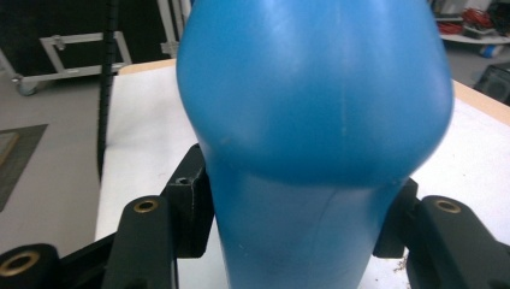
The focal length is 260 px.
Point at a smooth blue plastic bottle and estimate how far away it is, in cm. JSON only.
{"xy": [314, 77], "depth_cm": 4.6}
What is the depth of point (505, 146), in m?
0.31
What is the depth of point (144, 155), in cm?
30.4
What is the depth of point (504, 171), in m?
0.28
